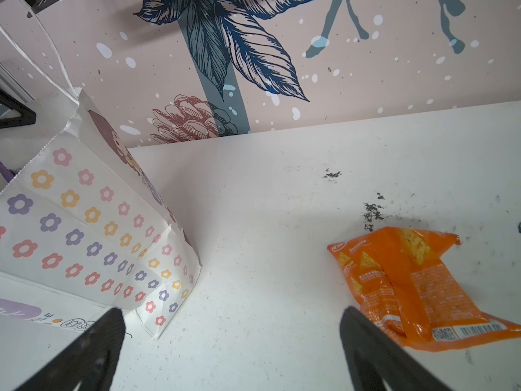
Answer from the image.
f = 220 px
the orange snack packet depth along approach from fingertips: 84 millimetres
the bag at pixel [67, 243] approach depth from fingertips: 87 millimetres
L/R of the bag at pixel [67, 243] w.r.t. gripper: left
L/R of the orange snack packet w.r.t. gripper: right
